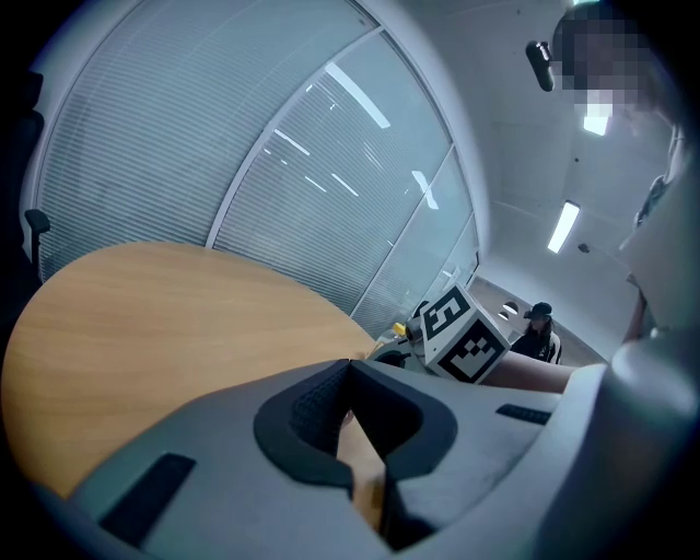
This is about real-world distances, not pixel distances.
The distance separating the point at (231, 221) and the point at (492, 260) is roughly 170 in.
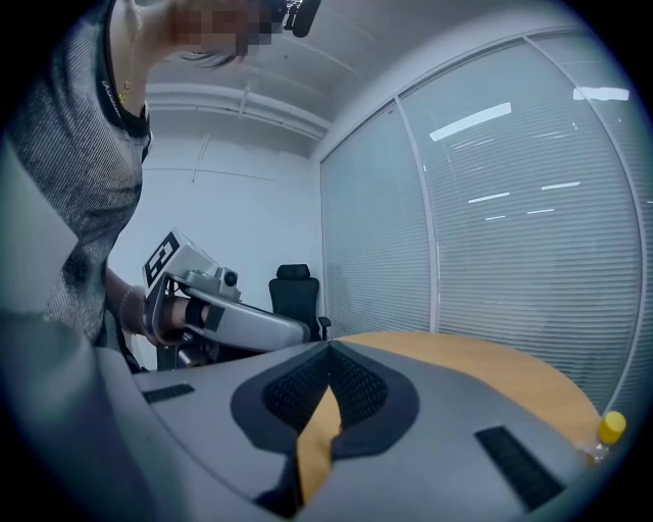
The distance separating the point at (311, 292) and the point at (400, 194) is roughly 47 in.
